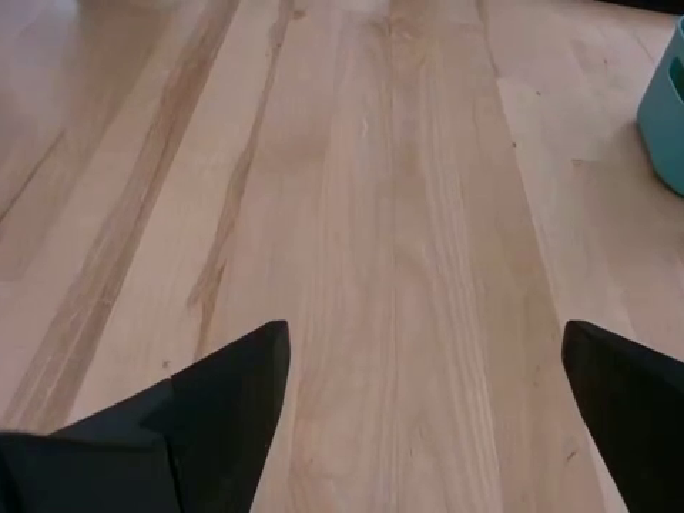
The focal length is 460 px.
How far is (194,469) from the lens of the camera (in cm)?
6.6

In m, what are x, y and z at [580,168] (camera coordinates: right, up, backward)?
(0.181, 0.066, -0.334)

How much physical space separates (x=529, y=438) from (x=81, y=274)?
23.5cm

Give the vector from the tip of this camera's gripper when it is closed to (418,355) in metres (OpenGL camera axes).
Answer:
(0.019, -0.031, -0.124)

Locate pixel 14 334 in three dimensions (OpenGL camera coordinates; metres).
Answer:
(-0.148, -0.036, -0.222)

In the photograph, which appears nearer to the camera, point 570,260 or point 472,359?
point 472,359

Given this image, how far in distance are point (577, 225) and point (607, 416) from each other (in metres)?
0.244

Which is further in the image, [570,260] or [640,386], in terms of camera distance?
[570,260]

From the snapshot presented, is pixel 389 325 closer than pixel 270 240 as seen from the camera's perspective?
Yes

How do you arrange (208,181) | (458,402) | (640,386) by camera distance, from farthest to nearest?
(208,181) > (458,402) > (640,386)

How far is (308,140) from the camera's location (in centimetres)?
32.3

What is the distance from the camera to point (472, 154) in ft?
1.088

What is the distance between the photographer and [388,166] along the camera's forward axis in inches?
12.41

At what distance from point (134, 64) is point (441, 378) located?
31.4 cm

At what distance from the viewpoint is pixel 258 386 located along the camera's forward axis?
0.287ft

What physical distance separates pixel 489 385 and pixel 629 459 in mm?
150

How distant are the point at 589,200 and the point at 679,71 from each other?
12.2cm

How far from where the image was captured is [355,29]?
0.423 metres

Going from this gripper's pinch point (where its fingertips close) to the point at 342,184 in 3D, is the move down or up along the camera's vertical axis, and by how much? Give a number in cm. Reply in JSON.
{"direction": "up", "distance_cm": 6.5}

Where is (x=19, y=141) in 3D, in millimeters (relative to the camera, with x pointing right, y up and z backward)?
(-195, 69, -296)

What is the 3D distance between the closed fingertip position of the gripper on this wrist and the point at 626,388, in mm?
43

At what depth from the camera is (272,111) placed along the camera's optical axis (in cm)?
33.8

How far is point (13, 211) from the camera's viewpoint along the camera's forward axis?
26.4cm

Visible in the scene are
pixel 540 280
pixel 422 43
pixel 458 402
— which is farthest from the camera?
pixel 422 43

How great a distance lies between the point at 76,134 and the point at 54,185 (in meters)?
0.046

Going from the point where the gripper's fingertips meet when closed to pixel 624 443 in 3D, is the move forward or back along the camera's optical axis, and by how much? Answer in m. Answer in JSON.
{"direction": "back", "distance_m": 0.028}

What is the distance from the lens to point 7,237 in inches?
10.00
